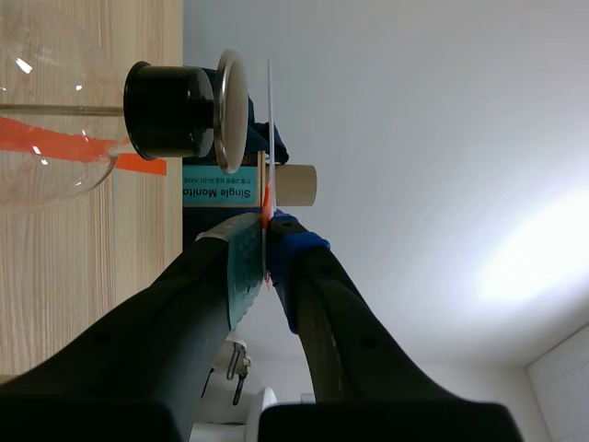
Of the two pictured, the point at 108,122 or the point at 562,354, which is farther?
the point at 562,354

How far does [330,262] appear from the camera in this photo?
97mm

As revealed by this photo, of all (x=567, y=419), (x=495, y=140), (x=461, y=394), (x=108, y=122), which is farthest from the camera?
(x=461, y=394)

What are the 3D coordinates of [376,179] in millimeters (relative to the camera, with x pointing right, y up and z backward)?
(254, 132, -1197)

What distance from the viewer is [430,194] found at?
123.7 centimetres

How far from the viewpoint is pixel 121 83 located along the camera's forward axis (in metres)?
0.140

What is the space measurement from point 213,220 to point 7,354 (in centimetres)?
36.9

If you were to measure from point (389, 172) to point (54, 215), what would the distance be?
3.398ft

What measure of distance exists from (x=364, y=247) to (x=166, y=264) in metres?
1.099

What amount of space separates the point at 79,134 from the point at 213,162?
464mm

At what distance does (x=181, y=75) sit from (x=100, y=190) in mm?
227

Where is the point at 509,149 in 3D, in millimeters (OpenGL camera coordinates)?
(632, 210, -1076)

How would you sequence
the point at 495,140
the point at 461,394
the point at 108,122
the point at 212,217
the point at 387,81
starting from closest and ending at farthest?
the point at 108,122 < the point at 212,217 < the point at 387,81 < the point at 495,140 < the point at 461,394

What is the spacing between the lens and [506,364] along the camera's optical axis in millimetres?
2379

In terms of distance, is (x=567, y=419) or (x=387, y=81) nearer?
(x=387, y=81)

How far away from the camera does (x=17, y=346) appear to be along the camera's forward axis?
0.230 metres

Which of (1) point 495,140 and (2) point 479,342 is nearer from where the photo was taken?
(1) point 495,140

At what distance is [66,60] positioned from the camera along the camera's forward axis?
0.139 meters

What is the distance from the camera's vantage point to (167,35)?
0.468m

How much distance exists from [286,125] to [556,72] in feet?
2.327

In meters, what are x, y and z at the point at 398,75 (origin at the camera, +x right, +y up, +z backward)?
(0.252, 0.369, -0.923)

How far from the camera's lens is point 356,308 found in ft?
0.253

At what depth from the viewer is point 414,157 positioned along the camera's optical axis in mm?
1117
